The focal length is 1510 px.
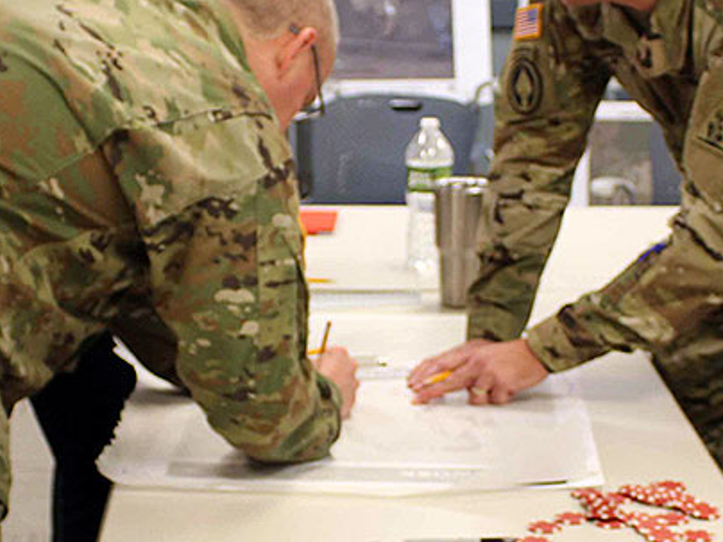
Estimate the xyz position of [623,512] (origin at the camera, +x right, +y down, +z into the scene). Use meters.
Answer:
(0.30, 0.28, 1.76)

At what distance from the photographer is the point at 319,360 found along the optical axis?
82.8 inches

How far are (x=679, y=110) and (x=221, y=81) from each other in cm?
102

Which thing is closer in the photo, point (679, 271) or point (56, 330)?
point (56, 330)

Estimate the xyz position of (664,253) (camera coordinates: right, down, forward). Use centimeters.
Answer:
(43, -3, 216)

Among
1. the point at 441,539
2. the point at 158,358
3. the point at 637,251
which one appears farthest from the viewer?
the point at 637,251

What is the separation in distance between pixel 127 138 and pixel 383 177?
2.05 meters

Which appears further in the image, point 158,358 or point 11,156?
point 158,358

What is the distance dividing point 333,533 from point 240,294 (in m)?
0.29

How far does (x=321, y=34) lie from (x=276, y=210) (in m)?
0.39

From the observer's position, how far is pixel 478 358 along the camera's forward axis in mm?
2140

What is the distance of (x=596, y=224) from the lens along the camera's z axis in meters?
3.25

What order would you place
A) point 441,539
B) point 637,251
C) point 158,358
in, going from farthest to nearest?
point 637,251
point 158,358
point 441,539

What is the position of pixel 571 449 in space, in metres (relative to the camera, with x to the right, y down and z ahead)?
(0.27, 0.23, 1.95)

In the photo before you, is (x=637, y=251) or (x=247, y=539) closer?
(x=247, y=539)

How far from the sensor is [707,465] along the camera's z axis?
6.33 feet

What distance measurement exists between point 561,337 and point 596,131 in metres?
1.88

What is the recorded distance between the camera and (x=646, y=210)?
3.39 metres

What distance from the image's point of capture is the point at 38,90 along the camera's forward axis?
1.71m

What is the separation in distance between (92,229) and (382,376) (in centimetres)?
62

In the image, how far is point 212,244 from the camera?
1.72 metres

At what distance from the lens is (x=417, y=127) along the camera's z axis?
150 inches

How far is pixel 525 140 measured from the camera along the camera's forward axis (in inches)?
102
